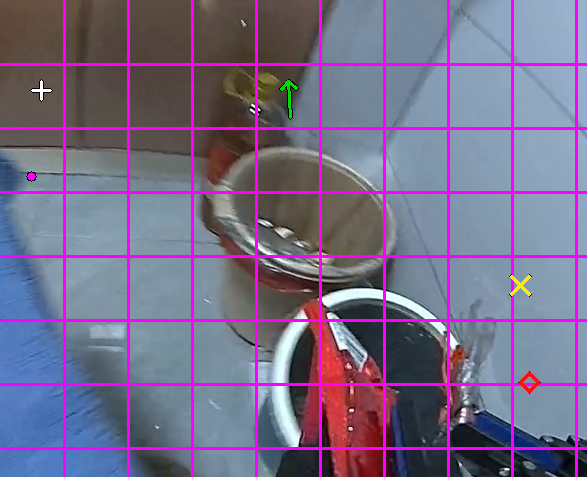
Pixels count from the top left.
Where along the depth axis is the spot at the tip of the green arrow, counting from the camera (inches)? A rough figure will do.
33 inches

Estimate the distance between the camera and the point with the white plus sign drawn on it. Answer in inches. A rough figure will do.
30 inches

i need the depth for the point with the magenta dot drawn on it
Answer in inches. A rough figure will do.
36 inches

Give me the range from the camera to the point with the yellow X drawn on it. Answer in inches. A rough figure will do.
17 inches

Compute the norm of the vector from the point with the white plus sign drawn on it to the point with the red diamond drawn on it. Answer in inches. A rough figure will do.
39 inches

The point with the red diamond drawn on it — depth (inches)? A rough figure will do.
16 inches

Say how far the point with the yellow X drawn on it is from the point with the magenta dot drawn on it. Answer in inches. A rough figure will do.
41 inches

